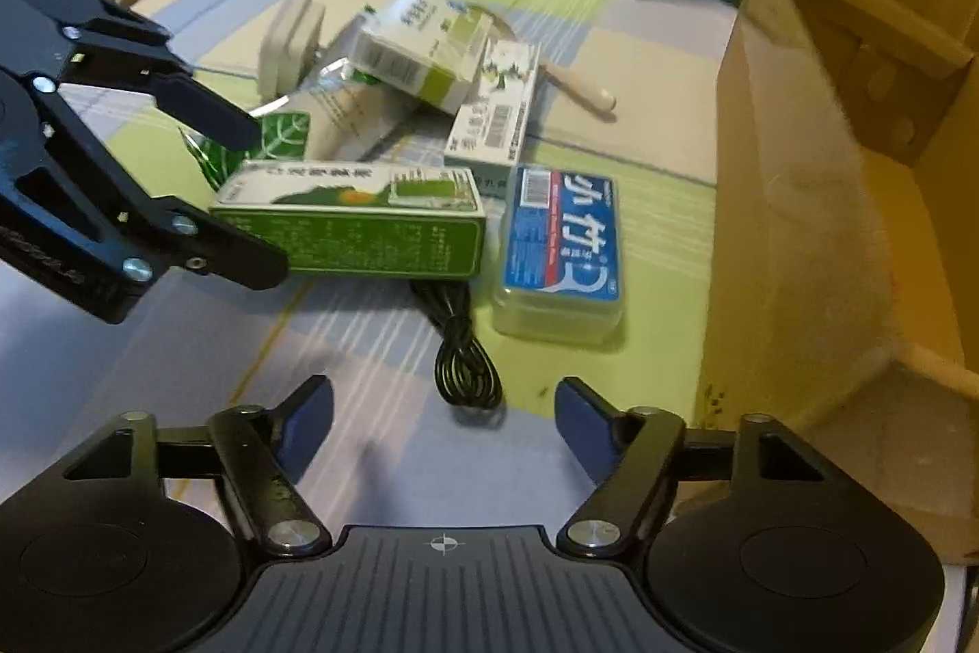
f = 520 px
1. If the cardboard box near (x=848, y=325) were pushed to the blue label, would it move closer to the viewer or farther from the viewer?
Farther.
2. Which side of the image would the blue label move toward on its way to the cardboard box near (x=848, y=325), the left or the right?
Right.
3. Is the measured width of the blue label above 10 cm?
No.
